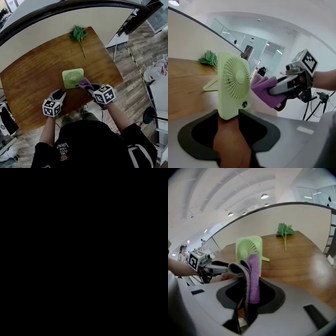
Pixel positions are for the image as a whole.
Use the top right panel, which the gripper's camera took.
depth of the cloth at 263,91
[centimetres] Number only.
21.0
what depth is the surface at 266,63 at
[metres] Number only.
3.873
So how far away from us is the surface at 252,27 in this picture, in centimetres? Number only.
292.1
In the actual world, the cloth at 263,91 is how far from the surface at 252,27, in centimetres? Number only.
392.2
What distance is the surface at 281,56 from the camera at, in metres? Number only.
3.190
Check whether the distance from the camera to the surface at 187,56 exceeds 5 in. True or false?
True
